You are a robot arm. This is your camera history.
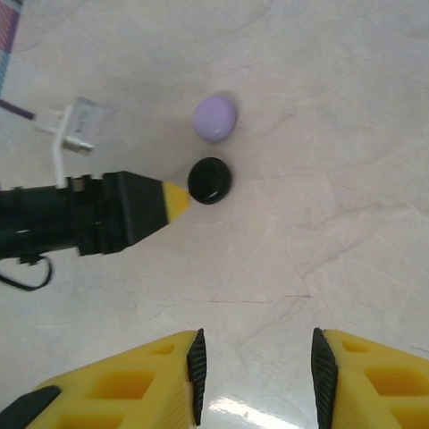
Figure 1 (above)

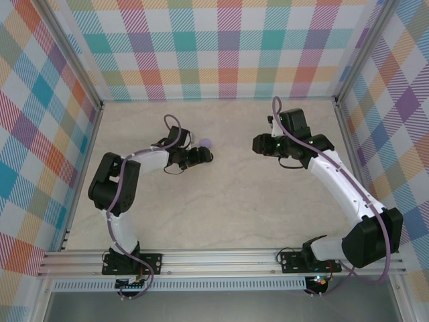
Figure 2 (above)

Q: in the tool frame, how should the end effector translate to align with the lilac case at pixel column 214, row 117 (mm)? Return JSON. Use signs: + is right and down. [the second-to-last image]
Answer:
{"right_mm": -43, "down_mm": -3}
